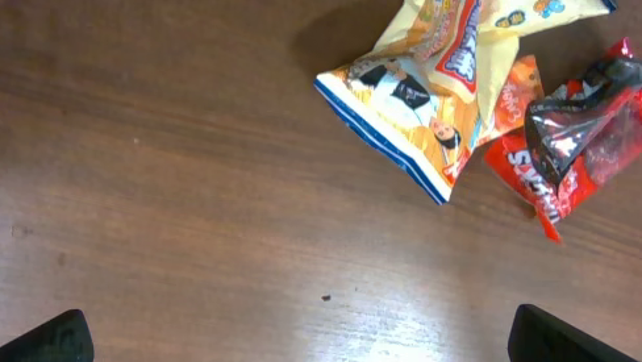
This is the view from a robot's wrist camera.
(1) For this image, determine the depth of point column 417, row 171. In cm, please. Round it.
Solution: 33
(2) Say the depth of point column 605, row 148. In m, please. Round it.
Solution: 0.38
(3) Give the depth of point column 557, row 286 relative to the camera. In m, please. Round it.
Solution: 0.44
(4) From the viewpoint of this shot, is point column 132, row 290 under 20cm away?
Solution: No
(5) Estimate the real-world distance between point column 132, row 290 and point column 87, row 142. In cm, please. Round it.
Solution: 12
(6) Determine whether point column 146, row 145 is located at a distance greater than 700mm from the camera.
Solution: No
